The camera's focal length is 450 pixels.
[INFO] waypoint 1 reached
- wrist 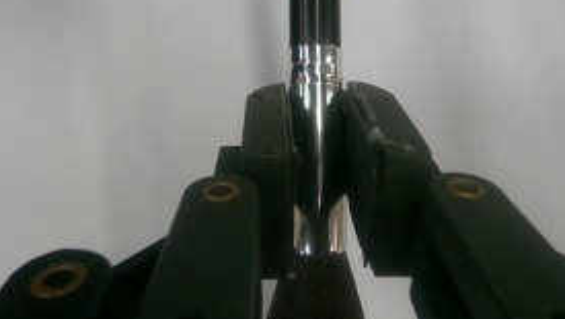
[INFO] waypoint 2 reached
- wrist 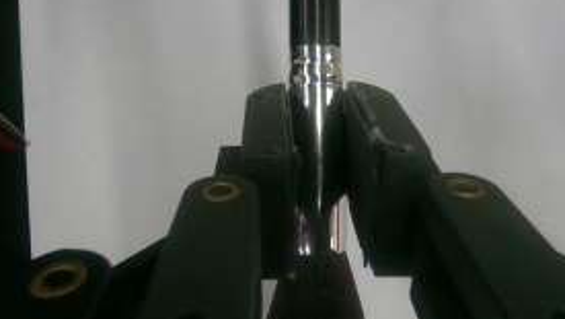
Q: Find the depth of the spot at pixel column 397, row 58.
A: 194 mm.
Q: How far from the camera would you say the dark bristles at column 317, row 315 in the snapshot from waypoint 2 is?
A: 89 mm.
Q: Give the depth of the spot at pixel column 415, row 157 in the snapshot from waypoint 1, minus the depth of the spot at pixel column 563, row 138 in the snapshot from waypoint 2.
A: -101 mm.
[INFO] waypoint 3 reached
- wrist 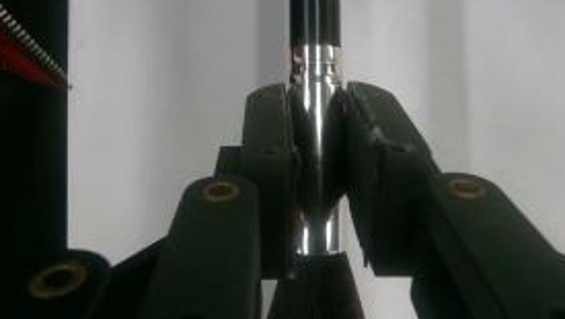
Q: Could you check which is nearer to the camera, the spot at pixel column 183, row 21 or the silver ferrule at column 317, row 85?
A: The silver ferrule at column 317, row 85.
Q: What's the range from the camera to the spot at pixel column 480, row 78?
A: 171 mm.
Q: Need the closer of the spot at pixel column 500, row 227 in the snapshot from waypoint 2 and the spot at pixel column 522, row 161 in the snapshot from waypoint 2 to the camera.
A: The spot at pixel column 500, row 227 in the snapshot from waypoint 2.
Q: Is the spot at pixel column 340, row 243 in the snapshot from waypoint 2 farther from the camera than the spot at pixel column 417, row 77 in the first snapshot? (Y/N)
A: N.
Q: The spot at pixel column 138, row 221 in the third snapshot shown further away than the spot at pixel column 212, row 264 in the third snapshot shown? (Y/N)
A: Y.
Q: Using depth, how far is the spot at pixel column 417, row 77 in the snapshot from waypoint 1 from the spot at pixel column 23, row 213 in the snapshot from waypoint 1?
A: 170 mm.
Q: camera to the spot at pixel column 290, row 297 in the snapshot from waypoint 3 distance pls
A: 92 mm.
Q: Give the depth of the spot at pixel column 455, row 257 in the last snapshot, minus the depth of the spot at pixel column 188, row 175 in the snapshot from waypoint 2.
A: -134 mm.
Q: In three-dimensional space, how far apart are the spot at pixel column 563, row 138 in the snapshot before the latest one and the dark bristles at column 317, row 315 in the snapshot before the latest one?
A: 141 mm.
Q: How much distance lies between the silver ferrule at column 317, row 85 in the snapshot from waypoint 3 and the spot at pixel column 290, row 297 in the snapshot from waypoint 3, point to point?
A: 43 mm.
